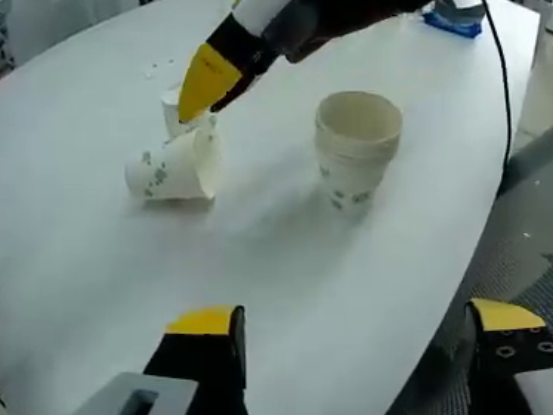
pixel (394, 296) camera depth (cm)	25
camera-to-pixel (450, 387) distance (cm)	20
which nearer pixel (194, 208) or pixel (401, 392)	pixel (401, 392)
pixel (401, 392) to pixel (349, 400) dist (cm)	4
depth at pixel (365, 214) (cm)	31
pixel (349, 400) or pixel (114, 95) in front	pixel (349, 400)
